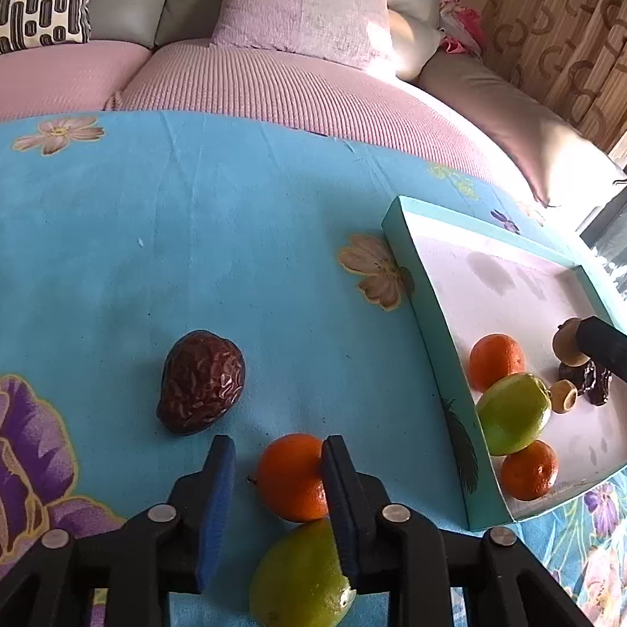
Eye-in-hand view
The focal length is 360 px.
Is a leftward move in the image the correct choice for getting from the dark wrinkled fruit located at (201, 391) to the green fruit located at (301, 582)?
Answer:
no
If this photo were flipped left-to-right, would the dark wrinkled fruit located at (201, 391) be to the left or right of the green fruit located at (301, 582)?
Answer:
right
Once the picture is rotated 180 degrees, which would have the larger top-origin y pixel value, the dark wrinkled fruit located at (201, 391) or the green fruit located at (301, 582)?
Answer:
the dark wrinkled fruit
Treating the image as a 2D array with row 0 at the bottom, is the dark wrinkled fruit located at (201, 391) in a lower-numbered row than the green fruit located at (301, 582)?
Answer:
no
